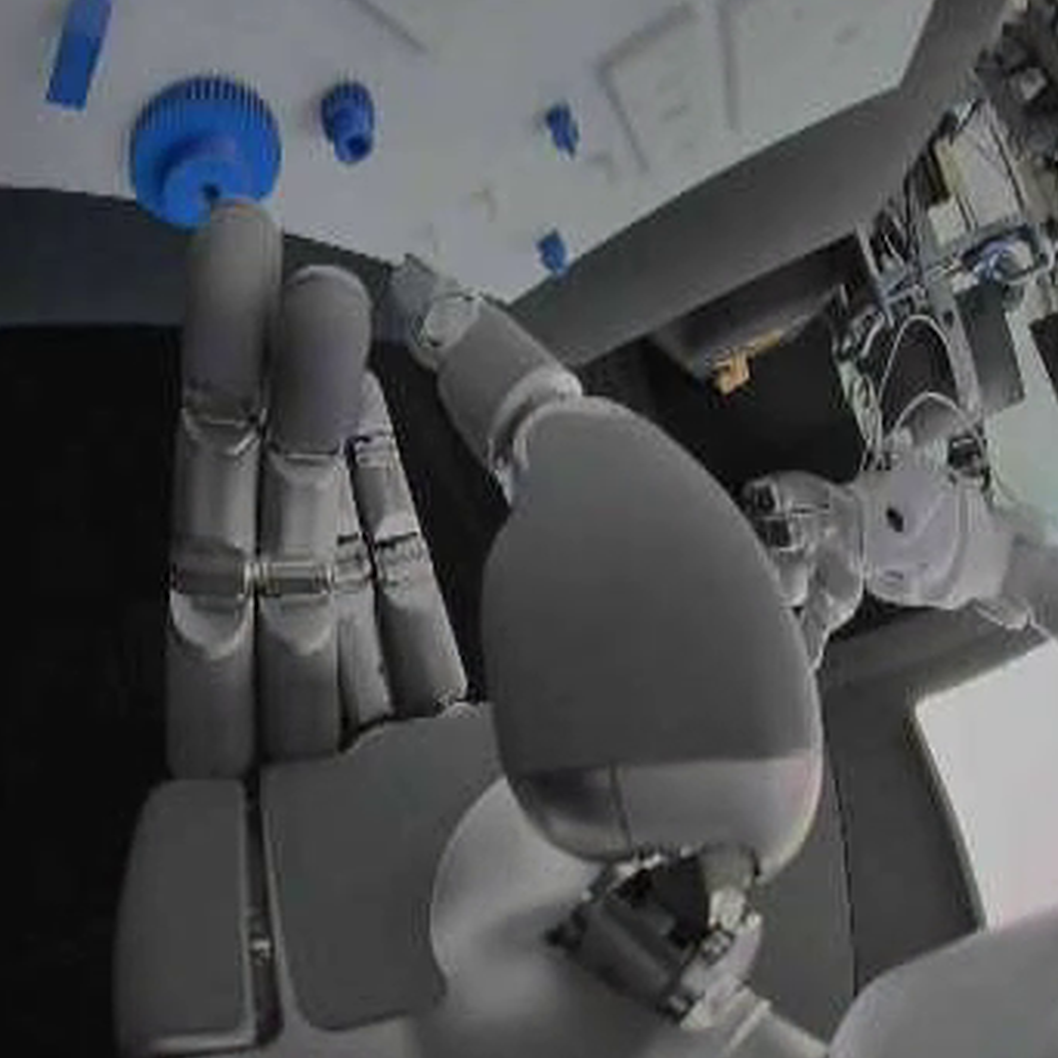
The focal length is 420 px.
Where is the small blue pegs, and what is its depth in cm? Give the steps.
Position in the image: (348, 122)
Opposite edges: (348, 81), (348, 162)
Apparent size = 162 − 81 = 81 px
True size ≈ 2.7 cm
Distance from the camera = focal length × true size / apparent size = 420 × 2.7 / 81 = 14.0 cm
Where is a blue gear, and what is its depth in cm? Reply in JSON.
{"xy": [199, 146], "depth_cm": 11.0}
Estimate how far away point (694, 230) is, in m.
0.35
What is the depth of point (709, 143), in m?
0.22
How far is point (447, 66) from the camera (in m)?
0.14
